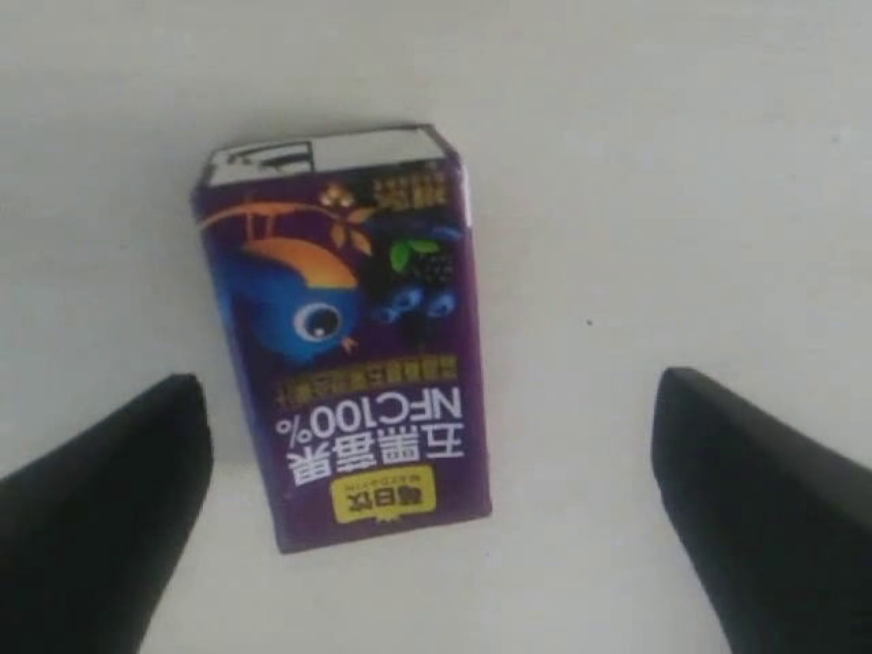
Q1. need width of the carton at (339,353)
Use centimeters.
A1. 4.6

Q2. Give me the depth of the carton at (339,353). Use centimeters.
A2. 12.7

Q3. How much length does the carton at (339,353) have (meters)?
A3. 0.086

